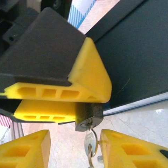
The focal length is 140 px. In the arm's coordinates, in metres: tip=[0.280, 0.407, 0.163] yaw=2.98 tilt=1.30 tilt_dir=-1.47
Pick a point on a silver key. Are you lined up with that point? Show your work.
Silver key: at (90, 140)
Going straight down, the gripper lands at: (75, 136)
Gap right in the picture ≈ 0.005 m
Gap up in the picture ≈ -0.002 m
Picture right, in the arm's axes = (cos(yaw), sin(yaw)) = (cos(2.98), sin(2.98)) = (-0.987, 0.161)
Picture up, in the arm's axes = (-sin(yaw), cos(yaw)) = (-0.161, -0.987)
Move = gap right * picture right + gap up * picture up = 0.005 * (-0.987, 0.161) + (-0.002) * (-0.161, -0.987) = (-0.005, 0.003) m
Target = tip + move = (0.280, 0.407) + (-0.005, 0.003) = (0.275, 0.410) m
Distance to move = sqrt((-0.005)^2 + 0.003^2) = 0.006 m
Lined up (within 0.02 m)? 0.006 < 0.02, so yes
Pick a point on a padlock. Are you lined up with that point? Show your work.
Padlock: at (89, 112)
Going straight down, the gripper lands at: (75, 136)
Gap right in the picture ≈ 0.017 m
Gap up in the picture ≈ 0.009 m
Picture right, in the arm's axes = (cos(yaw), sin(yaw)) = (cos(2.98), sin(2.98)) = (-0.987, 0.161)
Picture up, in the arm's axes = (-sin(yaw), cos(yaw)) = (-0.161, -0.987)
Move = gap right * picture right + gap up * picture up = 0.017 * (-0.987, 0.161) + 0.009 * (-0.161, -0.987) = (-0.018, -0.006) m
Target = tip + move = (0.280, 0.407) + (-0.018, -0.006) = (0.262, 0.401) m
Distance to move = sqrt((-0.018)^2 + (-0.006)^2) = 0.019 m
Lined up (within 0.02 m)? 0.019 < 0.02, so yes
